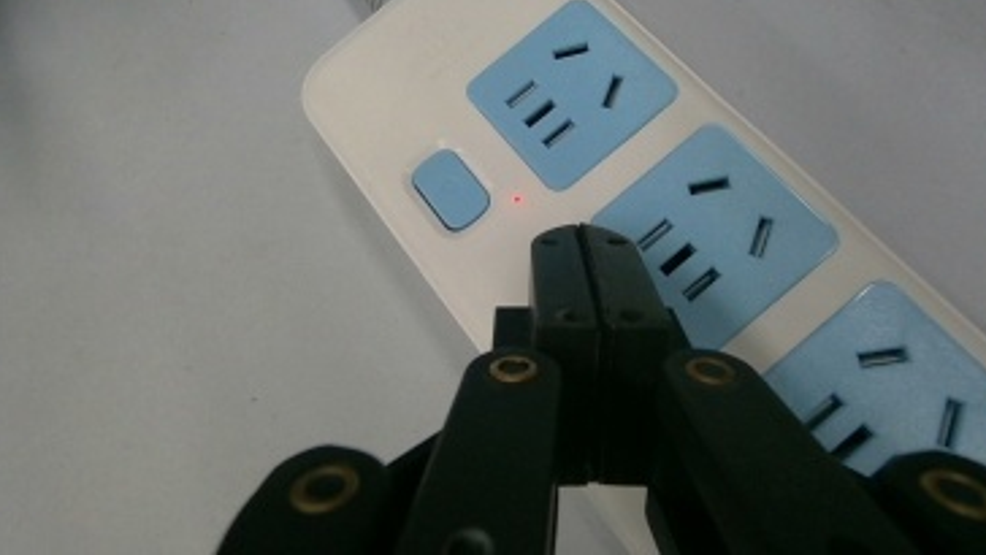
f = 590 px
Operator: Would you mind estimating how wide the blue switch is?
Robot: 12 millimeters
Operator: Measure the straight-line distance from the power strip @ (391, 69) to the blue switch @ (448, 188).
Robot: 34 millimeters
